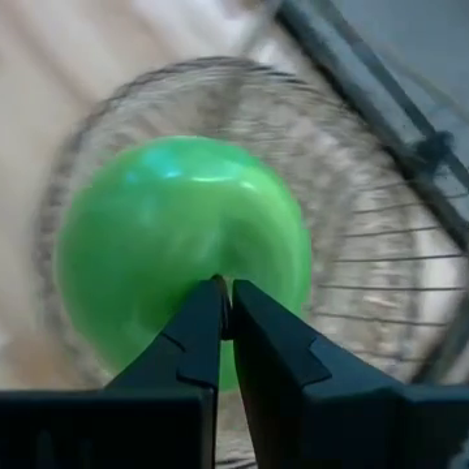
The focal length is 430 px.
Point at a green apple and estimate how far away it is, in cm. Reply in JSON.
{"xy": [184, 215], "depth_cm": 10.8}
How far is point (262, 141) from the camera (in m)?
0.42
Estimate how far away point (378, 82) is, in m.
0.48
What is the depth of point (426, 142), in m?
0.47
